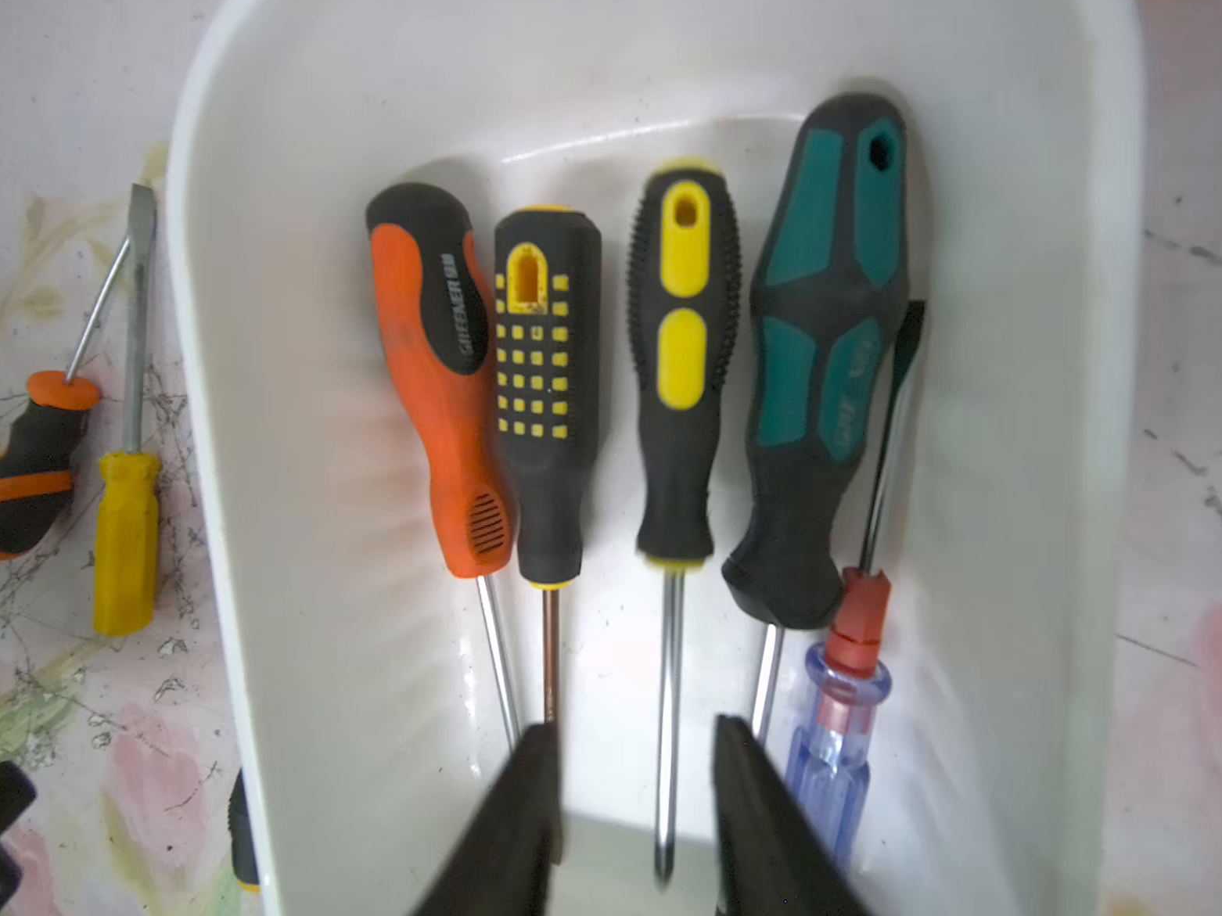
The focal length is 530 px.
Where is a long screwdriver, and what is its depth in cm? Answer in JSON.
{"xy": [681, 256], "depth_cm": 11.6}
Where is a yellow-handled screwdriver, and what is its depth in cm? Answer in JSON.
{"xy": [129, 504], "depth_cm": 20.1}
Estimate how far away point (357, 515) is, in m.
0.14
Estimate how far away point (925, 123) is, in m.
0.11
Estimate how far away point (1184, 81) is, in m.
0.11
